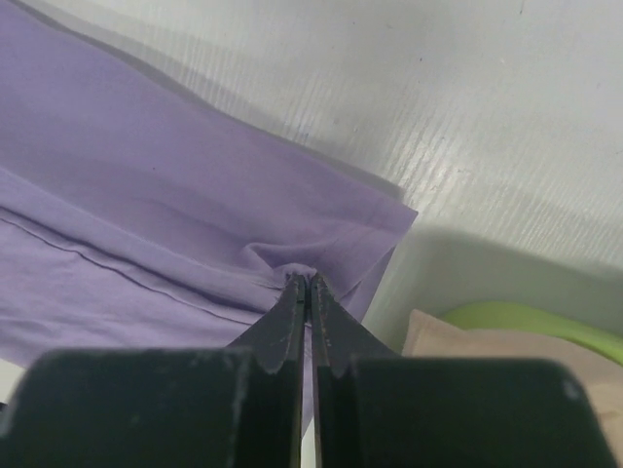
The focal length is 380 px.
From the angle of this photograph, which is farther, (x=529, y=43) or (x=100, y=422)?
(x=529, y=43)

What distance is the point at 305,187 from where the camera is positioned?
22.3 cm

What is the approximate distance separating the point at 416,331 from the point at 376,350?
0.267ft

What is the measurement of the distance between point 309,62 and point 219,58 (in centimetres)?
5.0

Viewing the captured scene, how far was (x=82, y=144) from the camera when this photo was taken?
0.233 m

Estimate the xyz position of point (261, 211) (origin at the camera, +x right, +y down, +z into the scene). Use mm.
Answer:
(-31, -17, 229)

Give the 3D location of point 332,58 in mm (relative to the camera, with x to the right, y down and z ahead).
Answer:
(11, -96, 202)

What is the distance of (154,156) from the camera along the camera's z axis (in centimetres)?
22.9

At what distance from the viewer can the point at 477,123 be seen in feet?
0.672

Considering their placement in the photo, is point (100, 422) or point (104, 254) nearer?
point (100, 422)

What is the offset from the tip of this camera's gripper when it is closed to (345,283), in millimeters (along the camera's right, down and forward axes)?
(20, 8, 74)

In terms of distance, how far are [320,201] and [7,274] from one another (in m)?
0.233

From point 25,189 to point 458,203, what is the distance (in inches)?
10.82

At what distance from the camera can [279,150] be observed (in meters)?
0.220

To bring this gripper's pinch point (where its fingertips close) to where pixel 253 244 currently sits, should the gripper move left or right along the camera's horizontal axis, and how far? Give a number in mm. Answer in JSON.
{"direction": "left", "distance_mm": 35}

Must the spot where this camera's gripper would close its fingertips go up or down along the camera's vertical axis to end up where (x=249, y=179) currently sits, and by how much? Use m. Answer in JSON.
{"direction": "up", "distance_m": 0.053}

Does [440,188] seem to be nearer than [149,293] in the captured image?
Yes

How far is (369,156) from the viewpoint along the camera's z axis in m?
0.217

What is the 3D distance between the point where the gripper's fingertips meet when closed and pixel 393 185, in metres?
0.099

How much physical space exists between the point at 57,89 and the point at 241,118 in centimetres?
11.2

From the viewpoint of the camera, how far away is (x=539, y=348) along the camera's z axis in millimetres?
148

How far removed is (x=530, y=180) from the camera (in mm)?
211

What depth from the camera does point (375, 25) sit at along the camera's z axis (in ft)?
0.639

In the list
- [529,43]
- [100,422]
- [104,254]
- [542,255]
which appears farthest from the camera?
[104,254]

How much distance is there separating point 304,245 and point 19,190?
0.193 meters

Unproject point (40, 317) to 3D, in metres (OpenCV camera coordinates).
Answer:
(-0.202, 0.058, 0.279)

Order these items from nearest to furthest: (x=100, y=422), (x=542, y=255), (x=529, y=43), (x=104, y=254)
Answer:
(x=100, y=422), (x=529, y=43), (x=542, y=255), (x=104, y=254)
